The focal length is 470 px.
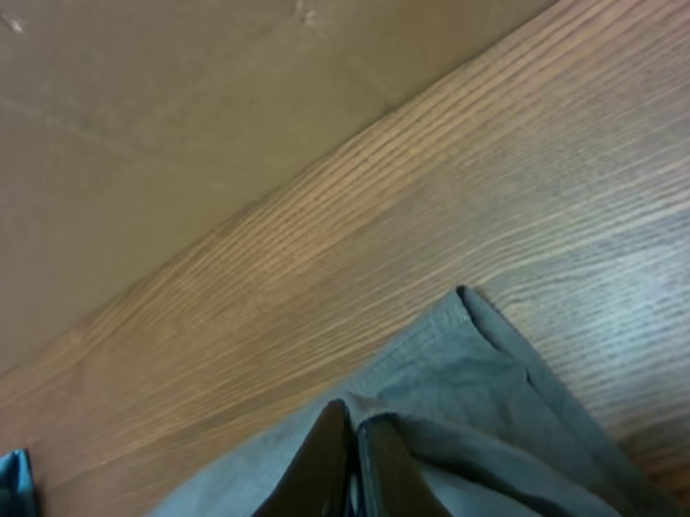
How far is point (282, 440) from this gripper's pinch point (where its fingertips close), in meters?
0.27

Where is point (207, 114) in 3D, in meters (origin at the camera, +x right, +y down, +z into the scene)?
(-0.090, -0.095, 0.306)

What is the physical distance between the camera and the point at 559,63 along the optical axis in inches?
11.53

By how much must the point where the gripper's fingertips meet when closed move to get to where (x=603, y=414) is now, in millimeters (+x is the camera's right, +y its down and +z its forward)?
(133, 47, 144)

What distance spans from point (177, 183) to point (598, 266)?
0.29 m

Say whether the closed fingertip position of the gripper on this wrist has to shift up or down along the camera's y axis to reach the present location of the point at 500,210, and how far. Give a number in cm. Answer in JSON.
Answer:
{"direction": "up", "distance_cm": 6.5}

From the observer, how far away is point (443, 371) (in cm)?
29.1

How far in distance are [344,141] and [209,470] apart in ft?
0.94

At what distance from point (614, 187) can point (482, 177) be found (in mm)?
78

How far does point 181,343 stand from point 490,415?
0.29 m

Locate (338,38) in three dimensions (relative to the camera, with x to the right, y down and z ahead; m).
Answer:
(-0.004, -0.133, 0.280)

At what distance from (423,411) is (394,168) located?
6.76 inches

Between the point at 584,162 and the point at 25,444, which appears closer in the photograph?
the point at 584,162

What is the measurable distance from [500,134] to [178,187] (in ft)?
0.79

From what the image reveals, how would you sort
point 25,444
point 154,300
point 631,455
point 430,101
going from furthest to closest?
point 25,444 > point 154,300 > point 430,101 > point 631,455

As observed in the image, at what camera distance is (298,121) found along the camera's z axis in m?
0.33

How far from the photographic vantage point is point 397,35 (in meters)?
0.29

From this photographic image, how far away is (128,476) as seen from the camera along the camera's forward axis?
17.15 inches

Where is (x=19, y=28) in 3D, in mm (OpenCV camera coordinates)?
(-158, -112, 225)

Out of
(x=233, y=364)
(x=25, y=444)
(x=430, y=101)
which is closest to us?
(x=430, y=101)

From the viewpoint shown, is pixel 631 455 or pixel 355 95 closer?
pixel 631 455

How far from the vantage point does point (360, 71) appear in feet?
1.01

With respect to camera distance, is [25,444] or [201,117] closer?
[201,117]

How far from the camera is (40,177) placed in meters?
0.31

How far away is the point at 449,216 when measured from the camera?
31.3cm

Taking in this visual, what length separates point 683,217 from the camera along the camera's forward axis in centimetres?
23.8

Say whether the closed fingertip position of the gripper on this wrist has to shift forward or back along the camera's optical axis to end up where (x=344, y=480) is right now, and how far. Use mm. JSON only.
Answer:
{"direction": "back", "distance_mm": 22}
